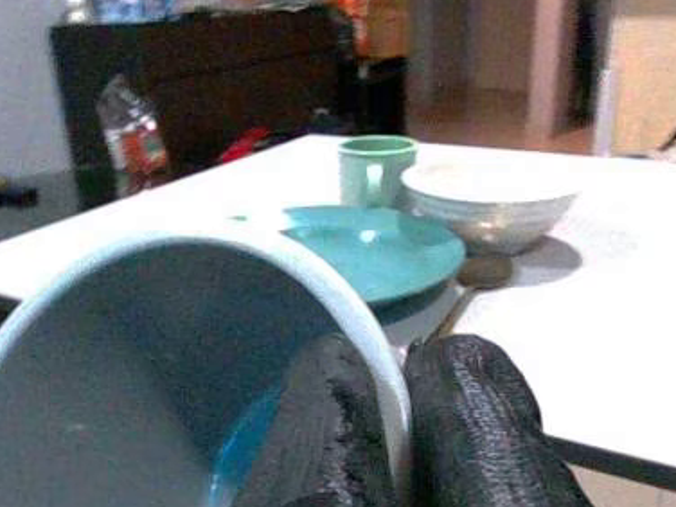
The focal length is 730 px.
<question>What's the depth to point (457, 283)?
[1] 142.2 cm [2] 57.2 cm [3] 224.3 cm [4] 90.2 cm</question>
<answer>[2] 57.2 cm</answer>
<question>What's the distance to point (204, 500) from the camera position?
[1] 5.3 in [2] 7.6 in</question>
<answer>[1] 5.3 in</answer>
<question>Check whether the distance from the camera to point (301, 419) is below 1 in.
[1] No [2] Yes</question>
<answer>[1] No</answer>
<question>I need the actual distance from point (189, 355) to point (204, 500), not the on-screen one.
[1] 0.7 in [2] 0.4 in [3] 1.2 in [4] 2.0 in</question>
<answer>[3] 1.2 in</answer>
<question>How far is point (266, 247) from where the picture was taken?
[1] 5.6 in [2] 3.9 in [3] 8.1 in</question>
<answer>[2] 3.9 in</answer>
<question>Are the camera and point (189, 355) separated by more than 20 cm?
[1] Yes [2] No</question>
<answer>[2] No</answer>
